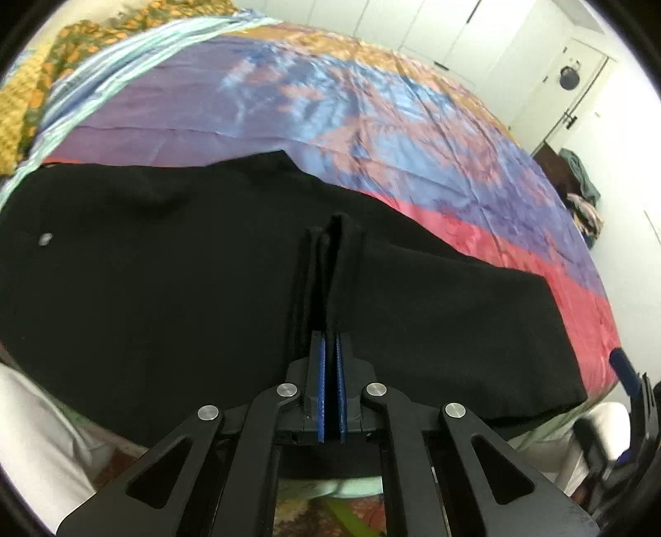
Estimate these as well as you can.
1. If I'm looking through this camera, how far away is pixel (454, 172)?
About 34.6 centimeters.
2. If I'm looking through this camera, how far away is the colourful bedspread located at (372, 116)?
About 36.4 centimeters.
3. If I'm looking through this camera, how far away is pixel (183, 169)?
About 18.6 centimeters.
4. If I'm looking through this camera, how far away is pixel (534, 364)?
About 18.1 centimeters.
